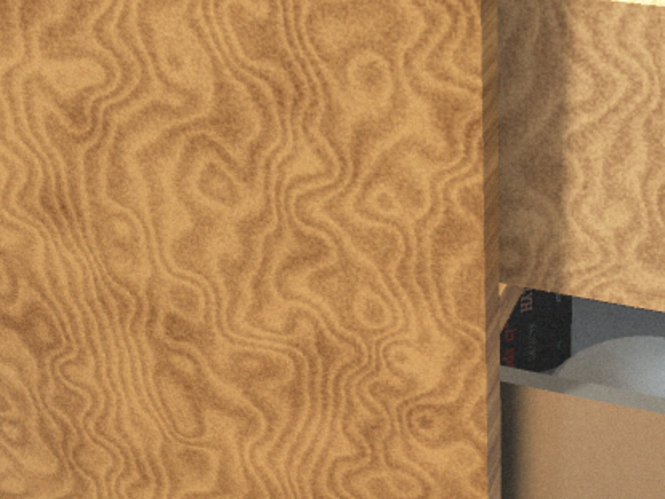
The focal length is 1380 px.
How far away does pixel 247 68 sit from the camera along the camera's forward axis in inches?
15.81

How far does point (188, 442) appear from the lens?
0.498 metres

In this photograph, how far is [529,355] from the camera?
1.980ft

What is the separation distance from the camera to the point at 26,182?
0.462m

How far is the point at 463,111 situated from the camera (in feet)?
1.245

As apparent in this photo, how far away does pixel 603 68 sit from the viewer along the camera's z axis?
0.381 metres

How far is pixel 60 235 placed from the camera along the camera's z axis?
18.46 inches

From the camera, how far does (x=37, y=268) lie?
0.482m
